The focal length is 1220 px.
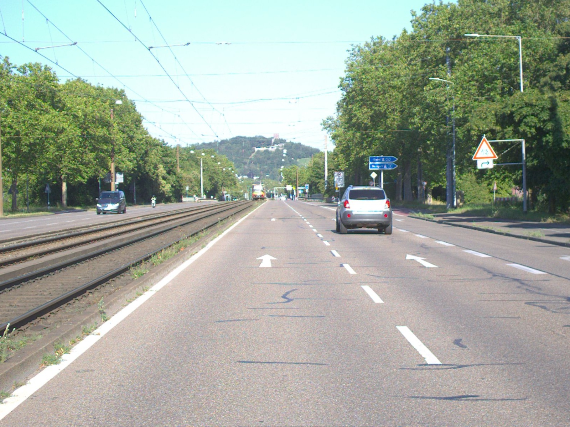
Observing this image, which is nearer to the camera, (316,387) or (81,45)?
(316,387)

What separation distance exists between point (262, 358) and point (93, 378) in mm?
1824

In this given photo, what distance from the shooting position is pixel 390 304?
16338 millimetres

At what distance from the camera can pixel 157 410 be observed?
845cm

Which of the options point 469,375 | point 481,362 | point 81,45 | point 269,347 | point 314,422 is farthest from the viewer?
point 81,45

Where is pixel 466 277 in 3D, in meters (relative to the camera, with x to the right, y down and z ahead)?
(3.21, 1.12, 21.57)

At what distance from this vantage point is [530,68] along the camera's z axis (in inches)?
2757

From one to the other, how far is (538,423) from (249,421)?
1918 millimetres

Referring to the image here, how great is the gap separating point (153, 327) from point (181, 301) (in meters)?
3.16

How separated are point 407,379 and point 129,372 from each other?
2323mm

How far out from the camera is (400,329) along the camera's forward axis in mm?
13507

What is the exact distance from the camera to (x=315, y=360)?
1102cm

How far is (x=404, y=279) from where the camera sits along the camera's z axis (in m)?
21.0

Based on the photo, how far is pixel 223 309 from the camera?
618 inches

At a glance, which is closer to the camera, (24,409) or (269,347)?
(24,409)

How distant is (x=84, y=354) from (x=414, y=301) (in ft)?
22.0

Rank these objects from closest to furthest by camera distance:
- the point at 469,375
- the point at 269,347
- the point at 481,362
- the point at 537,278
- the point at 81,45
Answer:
the point at 469,375 → the point at 481,362 → the point at 269,347 → the point at 537,278 → the point at 81,45

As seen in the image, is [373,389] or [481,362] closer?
[373,389]

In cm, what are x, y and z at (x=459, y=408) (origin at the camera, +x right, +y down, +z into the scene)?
(123, 137, 863)

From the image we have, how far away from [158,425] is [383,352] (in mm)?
3946

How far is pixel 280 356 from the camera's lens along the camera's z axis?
36.9ft

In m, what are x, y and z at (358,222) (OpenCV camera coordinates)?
(2.54, 0.32, 41.99)

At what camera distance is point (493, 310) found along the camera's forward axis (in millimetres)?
15639
